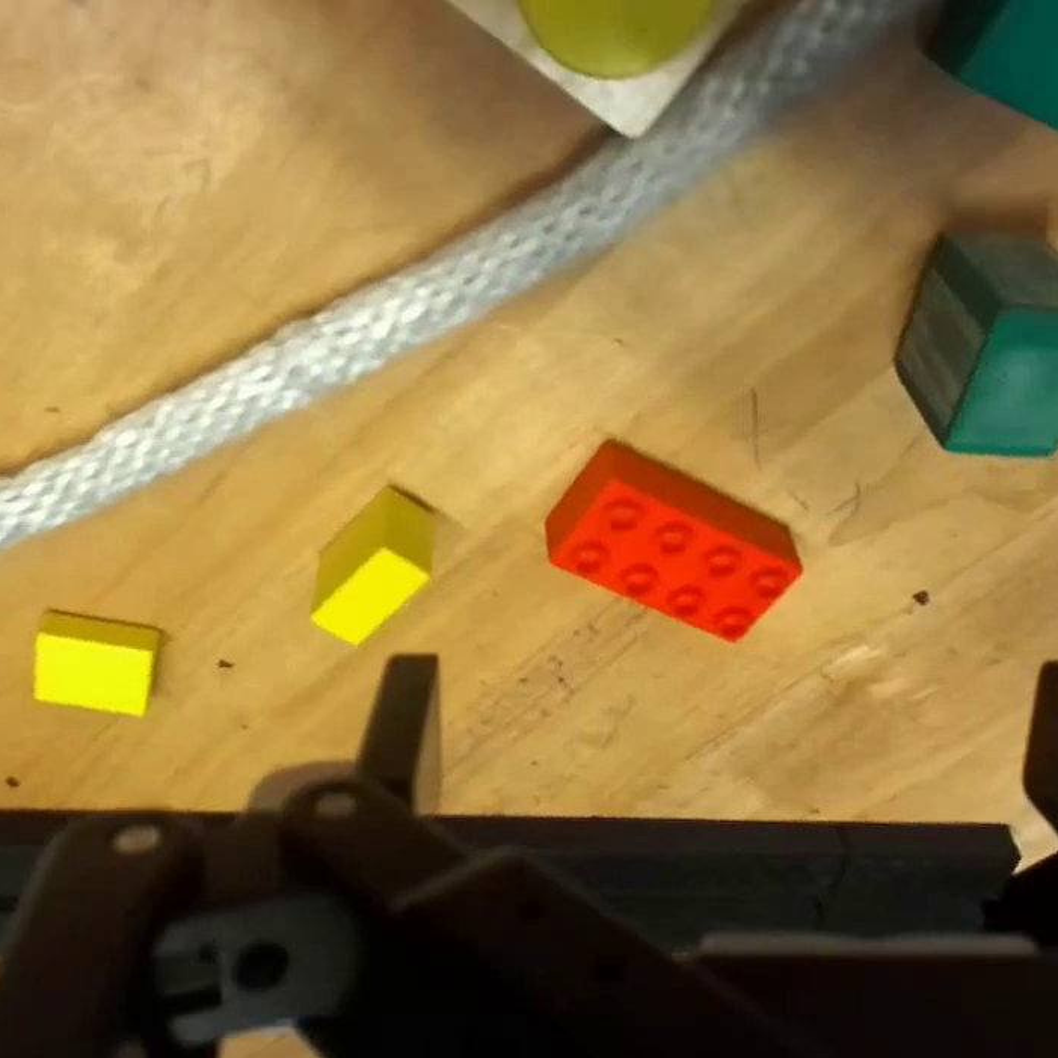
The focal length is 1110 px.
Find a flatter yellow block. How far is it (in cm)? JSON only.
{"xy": [95, 663], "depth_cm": 32.3}
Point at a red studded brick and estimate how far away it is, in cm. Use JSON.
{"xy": [676, 541], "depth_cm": 29.2}
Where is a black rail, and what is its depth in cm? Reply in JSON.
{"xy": [707, 876], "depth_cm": 39.5}
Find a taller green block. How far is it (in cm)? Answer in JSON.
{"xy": [1007, 347], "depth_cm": 23.8}
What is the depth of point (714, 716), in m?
0.365
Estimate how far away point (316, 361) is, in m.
0.261
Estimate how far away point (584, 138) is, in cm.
24.5
